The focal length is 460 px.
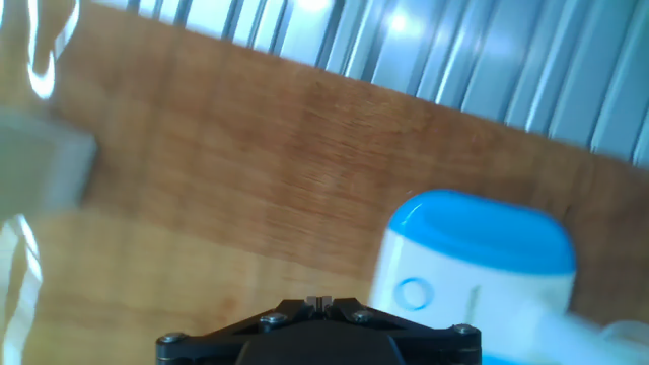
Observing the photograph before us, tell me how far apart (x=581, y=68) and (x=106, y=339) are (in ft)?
1.49

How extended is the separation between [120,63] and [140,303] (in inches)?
7.75

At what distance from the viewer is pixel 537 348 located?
13.35 inches

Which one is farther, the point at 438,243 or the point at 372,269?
the point at 372,269

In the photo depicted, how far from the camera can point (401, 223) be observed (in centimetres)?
36.5

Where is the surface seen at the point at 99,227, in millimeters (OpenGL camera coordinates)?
(-187, -40, -377)

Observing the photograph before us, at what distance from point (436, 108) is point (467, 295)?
15.0 centimetres

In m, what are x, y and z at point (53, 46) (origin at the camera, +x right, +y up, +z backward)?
(-0.217, 0.105, -0.365)

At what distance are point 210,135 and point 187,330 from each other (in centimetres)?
16.4

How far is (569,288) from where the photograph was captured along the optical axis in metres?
0.36

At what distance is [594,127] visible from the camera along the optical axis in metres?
0.38

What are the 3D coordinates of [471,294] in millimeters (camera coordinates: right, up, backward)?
(112, -91, -358)

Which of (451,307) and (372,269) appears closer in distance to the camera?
(451,307)

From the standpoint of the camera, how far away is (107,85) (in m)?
0.37

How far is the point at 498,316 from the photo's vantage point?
358 mm

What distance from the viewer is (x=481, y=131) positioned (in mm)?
378

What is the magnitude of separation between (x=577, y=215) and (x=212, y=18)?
1.117 ft

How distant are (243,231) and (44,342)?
19.1 centimetres

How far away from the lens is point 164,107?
1.216 ft

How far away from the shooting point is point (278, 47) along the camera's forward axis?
0.37 meters
